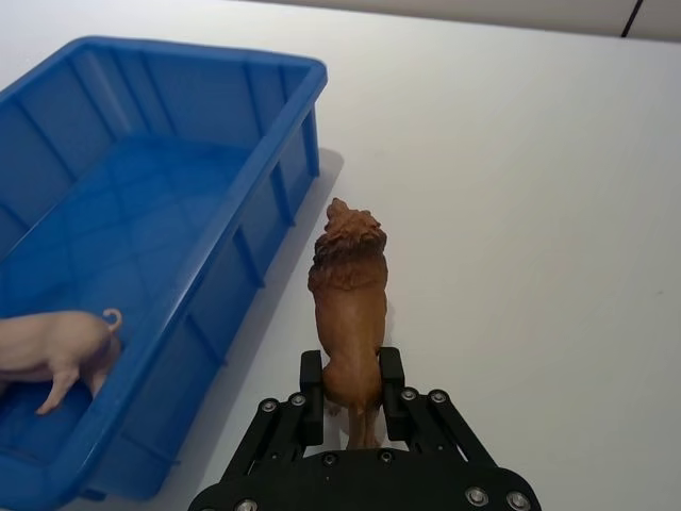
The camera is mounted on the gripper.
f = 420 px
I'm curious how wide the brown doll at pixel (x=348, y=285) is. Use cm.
2.8 centimeters.
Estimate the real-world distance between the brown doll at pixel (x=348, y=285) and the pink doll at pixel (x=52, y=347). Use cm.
13.2 centimeters.
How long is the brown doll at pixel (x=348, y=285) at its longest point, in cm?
7.9 centimeters.
